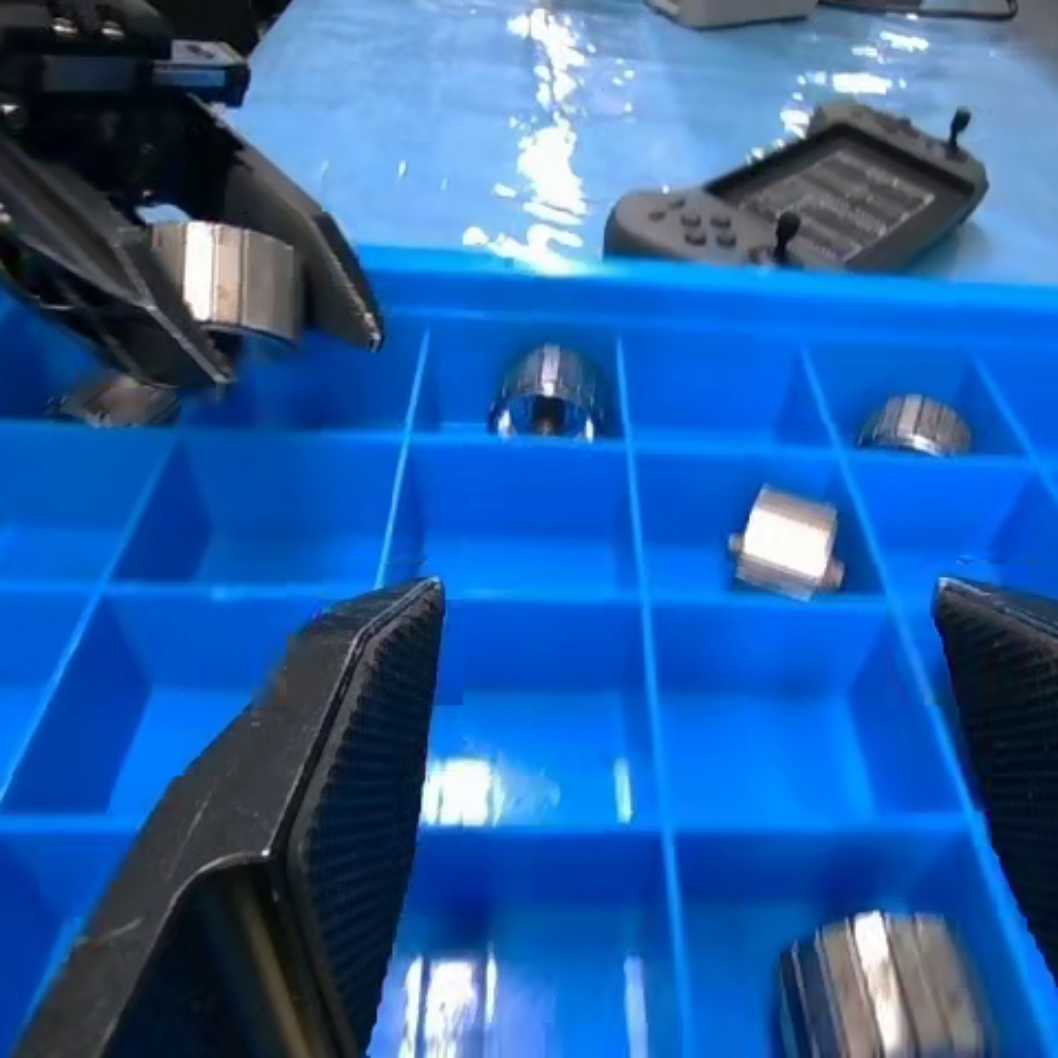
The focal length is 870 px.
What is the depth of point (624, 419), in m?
0.21
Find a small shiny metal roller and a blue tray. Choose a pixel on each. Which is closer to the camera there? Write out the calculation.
Small shiny metal roller: pixel (909, 424), depth ≈ 21.3 cm
Blue tray: pixel (635, 726), depth ≈ 17.3 cm
Comparison: 17.3 < 21.3
Closer: blue tray
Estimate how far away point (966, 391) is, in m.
0.23
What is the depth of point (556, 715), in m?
0.18
